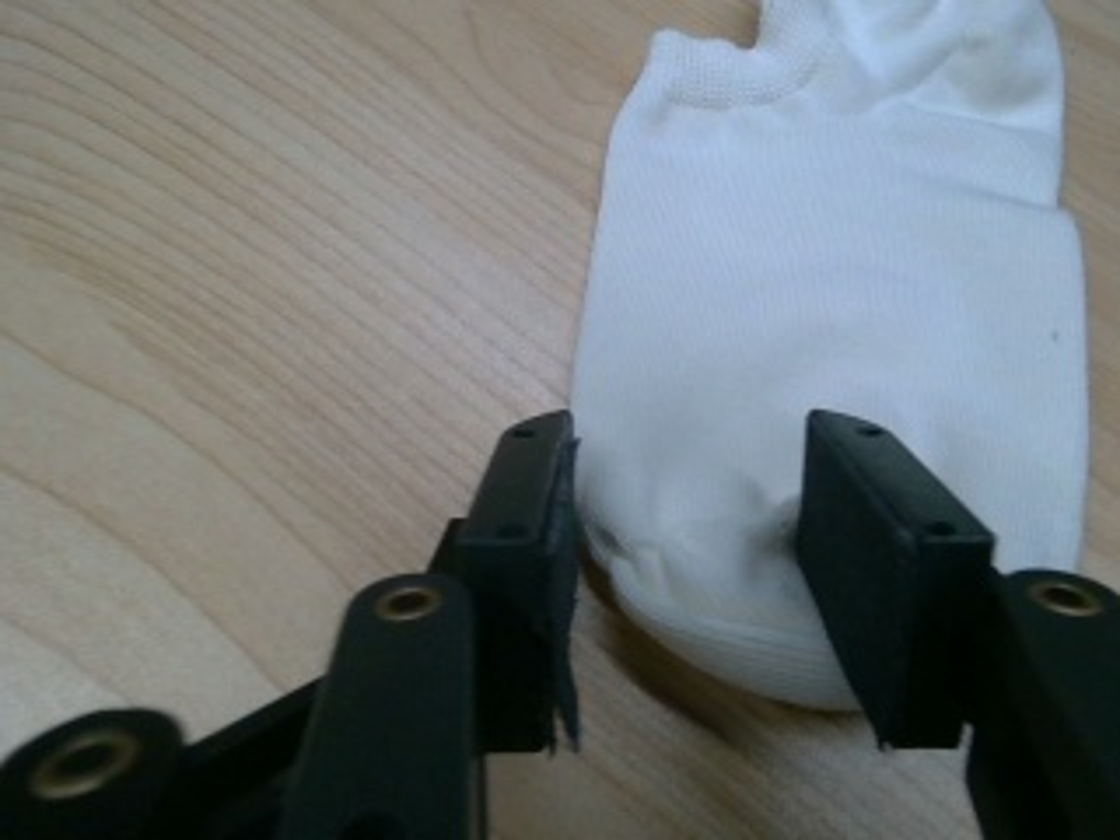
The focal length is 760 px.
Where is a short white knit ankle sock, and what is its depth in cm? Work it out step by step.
Location: (834, 271)
Edges: (579, 353), (1083, 353)
Apparent size = 1083 - 579 = 504 px
Real size ≈ 8.2 cm
Distance from the camera = focal length × real size / apparent size = 760 × 8.2 / 504 = 12.4 cm
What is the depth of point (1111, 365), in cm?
13.5
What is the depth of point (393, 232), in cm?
13.5
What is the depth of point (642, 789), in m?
0.098
